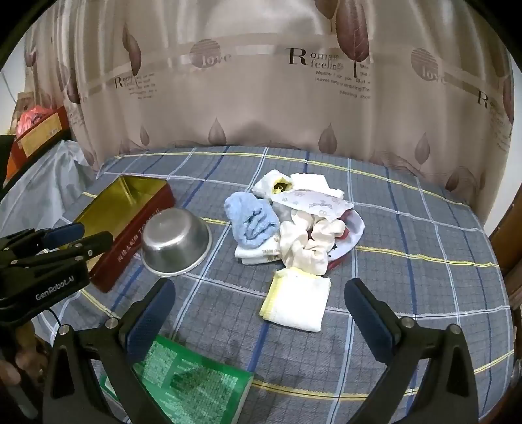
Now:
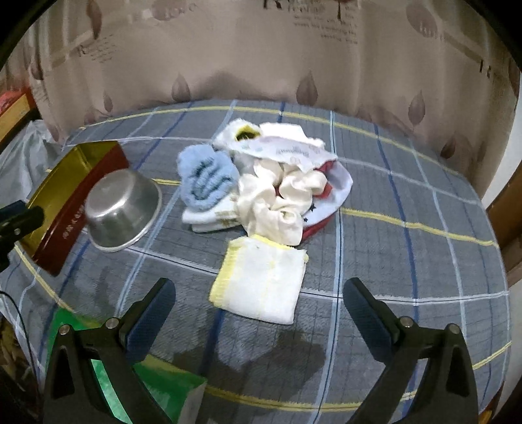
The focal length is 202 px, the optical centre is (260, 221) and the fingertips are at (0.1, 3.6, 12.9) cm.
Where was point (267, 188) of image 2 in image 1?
[303, 233]
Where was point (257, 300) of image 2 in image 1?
[294, 315]
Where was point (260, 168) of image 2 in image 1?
[296, 217]
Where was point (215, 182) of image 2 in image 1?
[262, 227]
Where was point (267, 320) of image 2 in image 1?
[301, 329]
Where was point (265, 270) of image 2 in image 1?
[300, 293]
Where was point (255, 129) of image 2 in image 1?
[288, 180]
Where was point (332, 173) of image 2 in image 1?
[349, 219]
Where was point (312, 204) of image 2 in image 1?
[334, 244]
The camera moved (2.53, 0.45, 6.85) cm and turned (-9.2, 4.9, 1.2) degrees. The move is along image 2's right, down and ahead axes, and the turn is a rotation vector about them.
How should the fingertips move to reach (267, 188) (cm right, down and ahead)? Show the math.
Match in image 1: (303, 233)
Lens distortion: too large to triangulate
Estimated depth: about 18.4 cm
Right of the camera = (x - centre x) * depth / focal length = (267 - 260) * 18.4 / 202 = 0.6 cm
Down from the camera = (y - centre y) * depth / focal length = (188 - 221) * 18.4 / 202 = -3.0 cm
Offset = (right, down, depth) - fingertips = (0.6, -3.0, 18.4) - (0.1, 3.6, 12.9) = (0.5, -6.6, 5.5) cm
Between the fingers? no
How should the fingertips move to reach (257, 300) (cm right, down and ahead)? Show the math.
Match in image 1: (294, 315)
Lens distortion: too large to triangulate
Estimated depth: about 15.3 cm
Right of the camera: about -0.2 cm
Down from the camera: about 6.3 cm
Offset = (right, down, depth) - fingertips = (-0.2, 6.3, 15.3) - (0.1, 3.6, 12.9) = (-0.3, 2.7, 2.4) cm
Between the fingers? no
